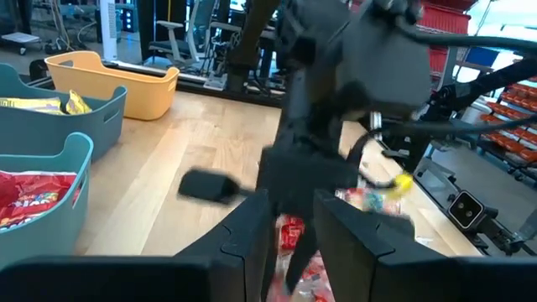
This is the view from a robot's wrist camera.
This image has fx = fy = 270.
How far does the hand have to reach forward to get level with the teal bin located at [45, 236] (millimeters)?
Approx. 57 millimeters.
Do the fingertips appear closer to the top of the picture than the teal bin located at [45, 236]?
Yes.
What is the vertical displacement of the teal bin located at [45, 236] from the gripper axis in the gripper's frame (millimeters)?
61 millimeters down.
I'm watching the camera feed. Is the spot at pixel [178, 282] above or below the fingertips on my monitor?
Below.
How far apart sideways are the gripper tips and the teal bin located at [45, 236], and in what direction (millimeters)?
164 millimeters to the left.
